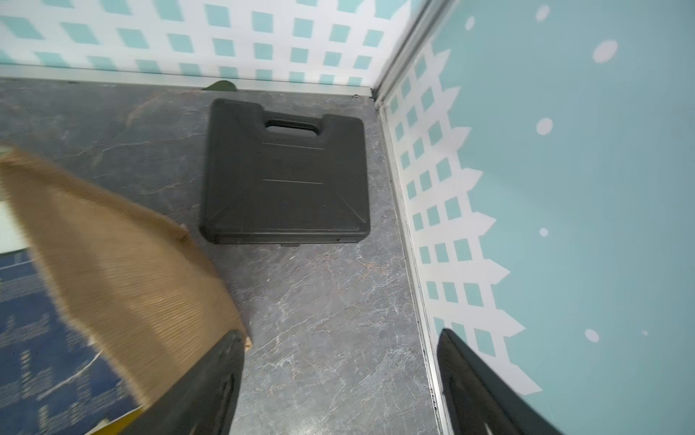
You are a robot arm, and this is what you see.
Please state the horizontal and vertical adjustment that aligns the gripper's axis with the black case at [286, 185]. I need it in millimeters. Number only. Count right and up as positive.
-80, -34

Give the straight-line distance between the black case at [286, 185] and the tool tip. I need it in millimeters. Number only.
270

